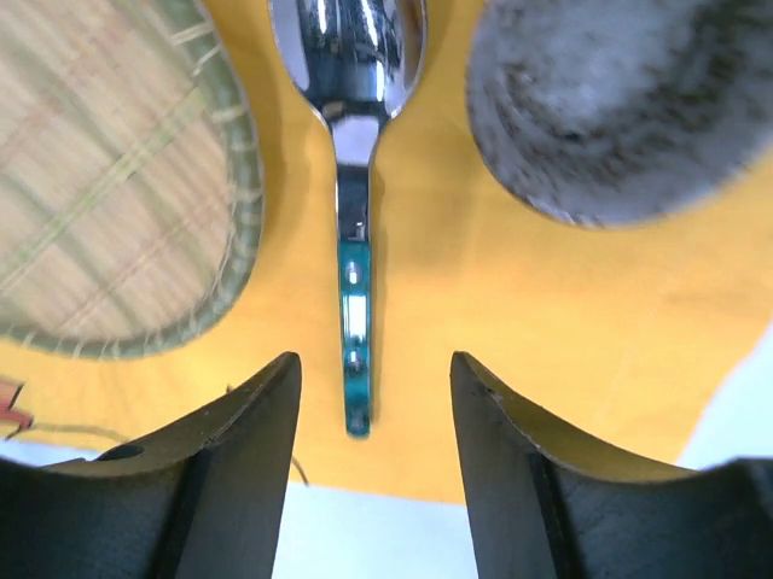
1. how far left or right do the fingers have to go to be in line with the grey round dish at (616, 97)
6.7 cm right.
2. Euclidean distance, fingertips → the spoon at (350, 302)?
4.0 cm in a straight line.
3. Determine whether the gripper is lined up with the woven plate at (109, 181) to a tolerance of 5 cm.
No.
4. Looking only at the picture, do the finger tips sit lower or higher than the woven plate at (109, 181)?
The finger tips are lower in the picture.
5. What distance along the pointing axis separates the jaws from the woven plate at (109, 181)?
Estimated 5.8 cm.
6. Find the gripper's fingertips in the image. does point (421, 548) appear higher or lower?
In the image, point (421, 548) appears lower than the gripper's fingertips.
